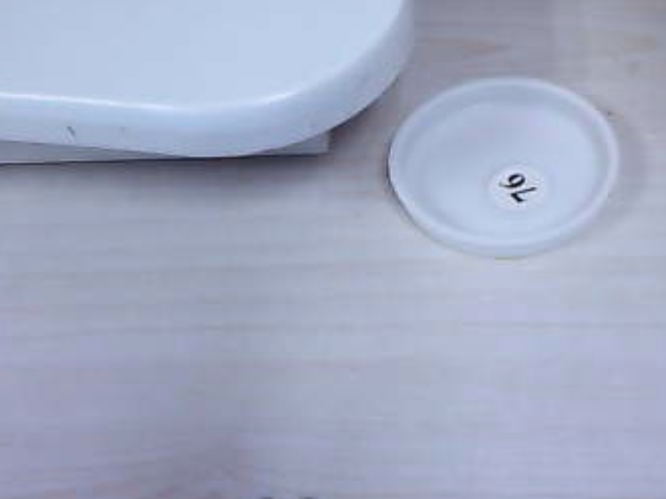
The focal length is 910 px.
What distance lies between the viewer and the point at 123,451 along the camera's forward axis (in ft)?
0.774

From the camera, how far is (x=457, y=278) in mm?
256

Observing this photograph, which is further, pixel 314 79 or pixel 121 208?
pixel 121 208

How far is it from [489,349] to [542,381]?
0.016 metres

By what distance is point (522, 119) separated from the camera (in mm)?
286

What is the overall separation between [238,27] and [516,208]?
0.315 feet

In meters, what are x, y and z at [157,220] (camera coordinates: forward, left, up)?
(0.282, 0.053, 0.009)

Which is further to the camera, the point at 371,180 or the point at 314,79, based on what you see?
the point at 371,180

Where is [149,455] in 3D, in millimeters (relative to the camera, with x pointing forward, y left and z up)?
(234, 45, -50)

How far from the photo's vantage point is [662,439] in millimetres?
221

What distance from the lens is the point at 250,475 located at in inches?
9.00

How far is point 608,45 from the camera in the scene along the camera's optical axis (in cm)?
30.8

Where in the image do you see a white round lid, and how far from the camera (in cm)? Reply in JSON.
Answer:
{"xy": [502, 168], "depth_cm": 27.7}

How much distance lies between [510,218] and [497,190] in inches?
0.43

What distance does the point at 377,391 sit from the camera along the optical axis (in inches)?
9.38

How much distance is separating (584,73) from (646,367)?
0.111 metres

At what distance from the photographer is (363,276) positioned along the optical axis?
0.855 ft
